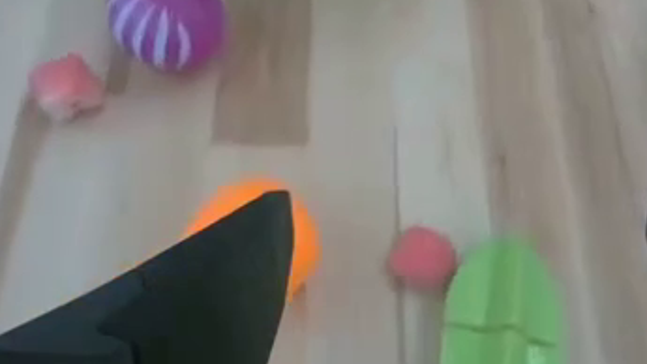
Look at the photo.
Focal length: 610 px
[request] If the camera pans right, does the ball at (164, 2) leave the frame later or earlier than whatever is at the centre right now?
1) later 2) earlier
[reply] 2
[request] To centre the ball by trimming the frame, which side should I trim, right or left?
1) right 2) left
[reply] 1
